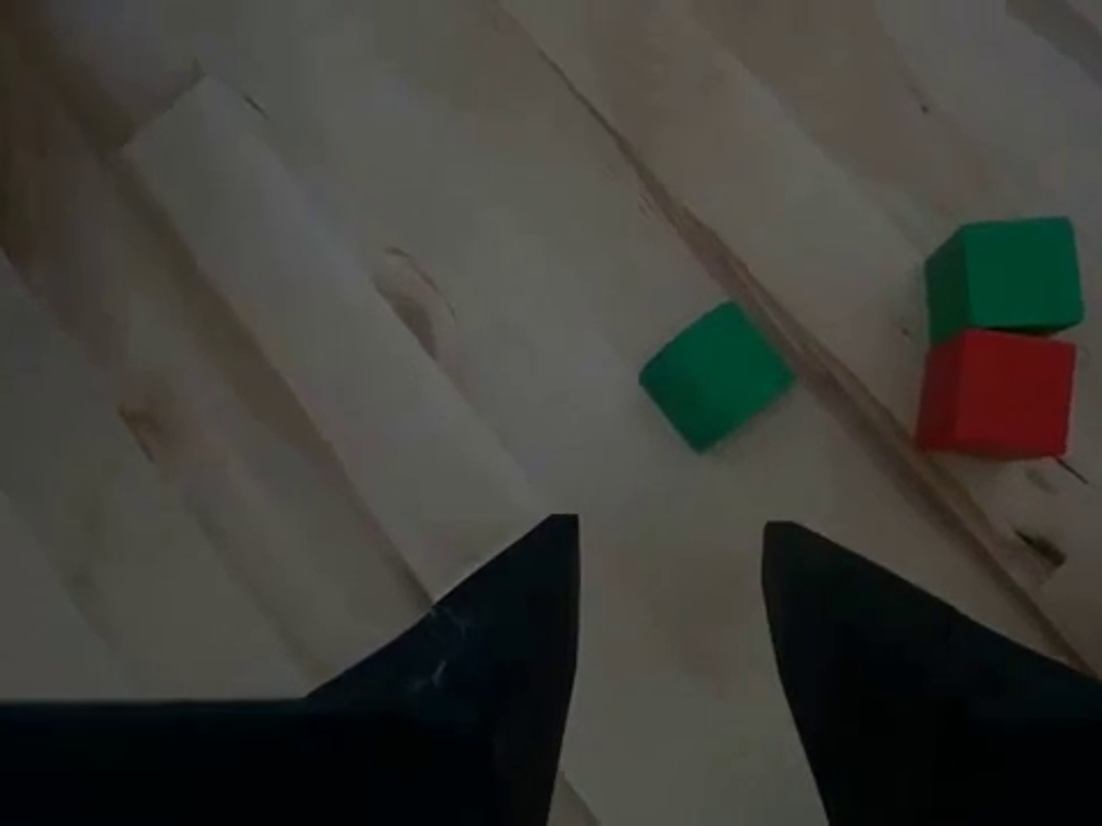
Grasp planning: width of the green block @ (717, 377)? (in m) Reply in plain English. Something like 0.036 m.
